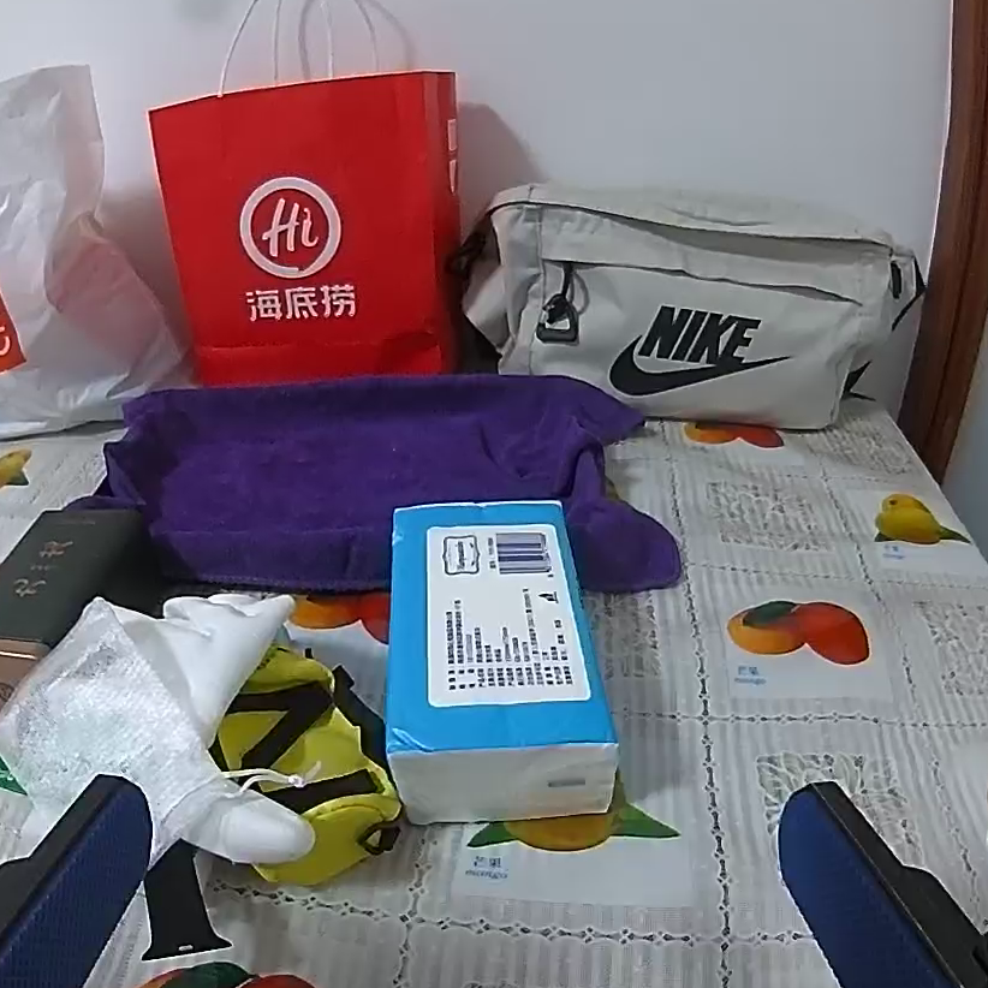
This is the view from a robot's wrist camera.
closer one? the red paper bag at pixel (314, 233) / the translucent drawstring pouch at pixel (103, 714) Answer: The nearer one is the translucent drawstring pouch.
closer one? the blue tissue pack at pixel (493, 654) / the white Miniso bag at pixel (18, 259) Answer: The nearer one is the blue tissue pack.
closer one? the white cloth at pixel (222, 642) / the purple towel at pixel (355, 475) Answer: The nearer one is the white cloth.
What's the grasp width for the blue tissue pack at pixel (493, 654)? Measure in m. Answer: Close to 0.087 m.
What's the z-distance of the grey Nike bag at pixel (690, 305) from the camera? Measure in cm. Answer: I'd say 52.4 cm.
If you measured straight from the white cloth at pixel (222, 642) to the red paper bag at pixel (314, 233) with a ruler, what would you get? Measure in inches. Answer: Close to 15.0 in.
